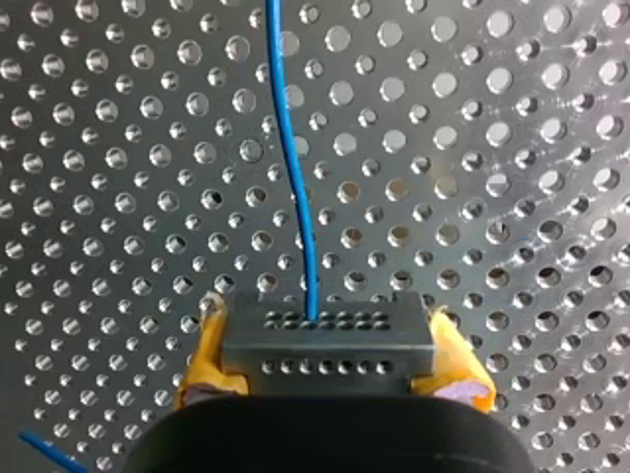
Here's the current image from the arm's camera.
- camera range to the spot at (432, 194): 9.6 in
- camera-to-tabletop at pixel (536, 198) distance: 9.4 in
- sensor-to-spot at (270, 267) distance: 10.4 in
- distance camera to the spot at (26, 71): 10.0 in
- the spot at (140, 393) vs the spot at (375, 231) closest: The spot at (375, 231)
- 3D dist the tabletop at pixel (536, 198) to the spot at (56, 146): 8.1 in
